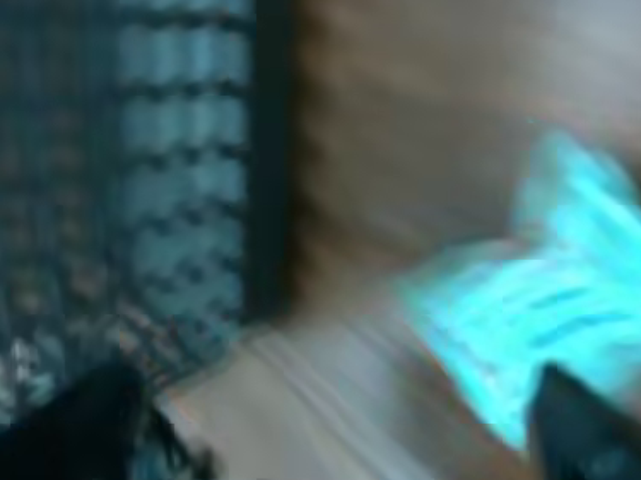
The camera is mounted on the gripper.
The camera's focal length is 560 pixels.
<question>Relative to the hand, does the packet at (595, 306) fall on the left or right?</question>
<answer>right</answer>
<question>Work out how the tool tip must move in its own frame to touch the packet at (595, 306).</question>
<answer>Right: 0.091 m / down: 0.048 m / forward: 0.086 m.</answer>
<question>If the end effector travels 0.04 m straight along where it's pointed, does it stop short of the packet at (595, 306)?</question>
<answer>Yes.</answer>
